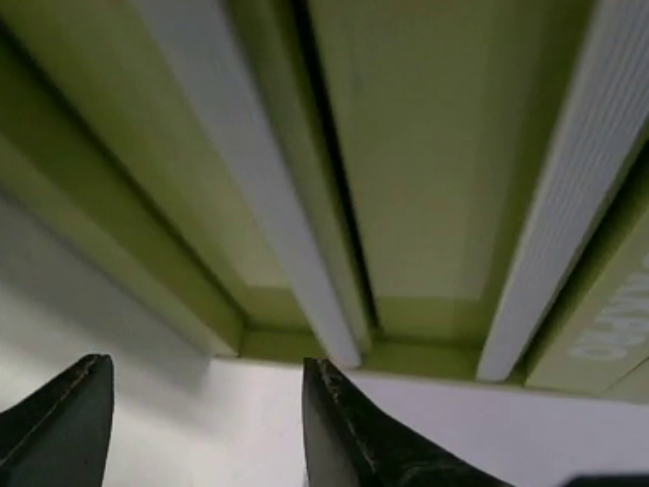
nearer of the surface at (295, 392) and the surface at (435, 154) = The surface at (435, 154)
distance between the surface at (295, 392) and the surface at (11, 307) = 15.6 in
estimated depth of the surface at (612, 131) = 4.5 in
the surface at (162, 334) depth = 10.7 in
